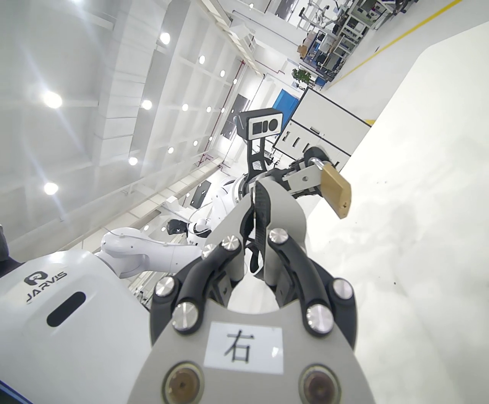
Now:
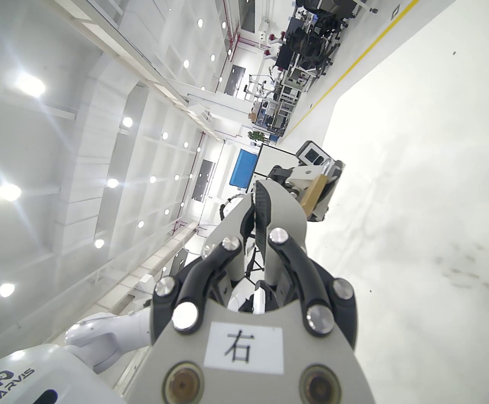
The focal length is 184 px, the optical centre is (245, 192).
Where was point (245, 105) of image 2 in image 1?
[297, 34]
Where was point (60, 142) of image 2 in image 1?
[97, 54]
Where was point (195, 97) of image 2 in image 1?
[240, 15]
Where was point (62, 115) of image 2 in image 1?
[100, 24]
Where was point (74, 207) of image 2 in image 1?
[110, 125]
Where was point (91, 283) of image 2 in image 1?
[124, 194]
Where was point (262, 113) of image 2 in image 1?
[314, 48]
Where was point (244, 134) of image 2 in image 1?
[287, 71]
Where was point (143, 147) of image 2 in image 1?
[179, 70]
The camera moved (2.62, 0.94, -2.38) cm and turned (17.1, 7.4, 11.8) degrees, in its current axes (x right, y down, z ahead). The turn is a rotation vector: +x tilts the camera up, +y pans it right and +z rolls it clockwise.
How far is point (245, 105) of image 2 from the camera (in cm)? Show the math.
Same point in image 1: (297, 34)
Lens distortion: too large to triangulate
Depth by eye ≈ 508.8 cm
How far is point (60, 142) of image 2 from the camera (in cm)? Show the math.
Same point in image 1: (97, 54)
Lens distortion: too large to triangulate
Depth by eye ≈ 249.0 cm
